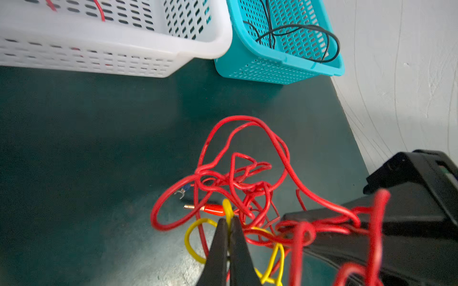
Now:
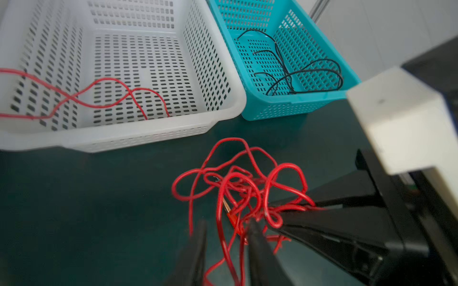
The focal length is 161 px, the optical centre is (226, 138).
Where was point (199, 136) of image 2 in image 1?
[154, 79]
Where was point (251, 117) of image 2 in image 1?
[226, 72]
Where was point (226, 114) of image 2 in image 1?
[204, 51]
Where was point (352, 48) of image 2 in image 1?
[333, 26]
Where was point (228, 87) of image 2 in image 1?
[208, 15]
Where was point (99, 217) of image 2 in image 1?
out of view
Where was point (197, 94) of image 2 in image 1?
[158, 18]
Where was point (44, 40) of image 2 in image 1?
out of view
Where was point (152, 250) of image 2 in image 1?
[69, 230]
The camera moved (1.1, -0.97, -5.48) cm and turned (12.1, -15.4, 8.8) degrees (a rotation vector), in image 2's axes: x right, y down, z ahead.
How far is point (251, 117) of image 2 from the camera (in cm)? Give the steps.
Match in image 1: (226, 72)
Lens distortion: small, but non-square pixels can throw off triangulation
Estimated depth ~ 31.7 cm
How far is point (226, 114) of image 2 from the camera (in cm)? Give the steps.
Match in image 1: (204, 51)
Lens distortion: small, but non-square pixels can throw off triangulation
Estimated depth ~ 20.2 cm
